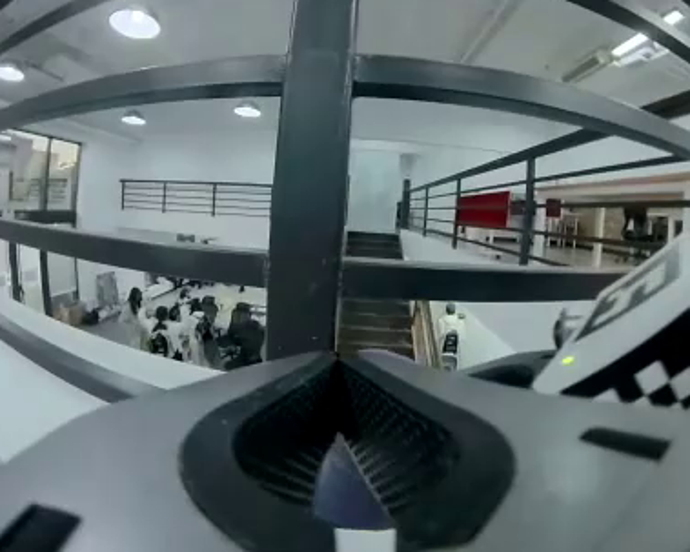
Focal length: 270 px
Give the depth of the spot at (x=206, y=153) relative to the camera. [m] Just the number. 6.21
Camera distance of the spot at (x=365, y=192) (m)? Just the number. 7.80
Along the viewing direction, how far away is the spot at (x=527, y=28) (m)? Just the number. 2.70
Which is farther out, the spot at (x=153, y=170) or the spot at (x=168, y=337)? spot at (x=153, y=170)
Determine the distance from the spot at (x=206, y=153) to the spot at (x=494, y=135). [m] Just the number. 7.44
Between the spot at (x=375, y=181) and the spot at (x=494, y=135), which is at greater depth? spot at (x=375, y=181)
